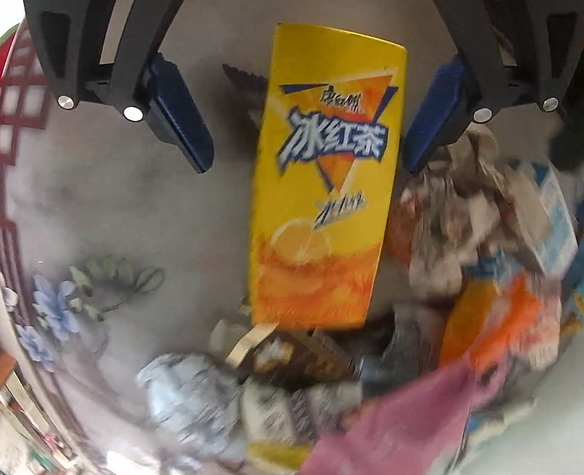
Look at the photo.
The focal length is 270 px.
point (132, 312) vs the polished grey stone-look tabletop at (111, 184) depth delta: 3.0 centimeters
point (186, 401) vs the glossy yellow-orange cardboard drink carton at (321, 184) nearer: The glossy yellow-orange cardboard drink carton at (321, 184)
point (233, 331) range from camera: 15.4 centimeters
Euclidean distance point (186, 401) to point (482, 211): 19.1 centimeters
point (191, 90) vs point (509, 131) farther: Point (509, 131)
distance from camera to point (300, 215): 10.6 centimeters
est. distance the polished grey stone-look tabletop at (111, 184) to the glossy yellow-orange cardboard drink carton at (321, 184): 11.6 centimeters
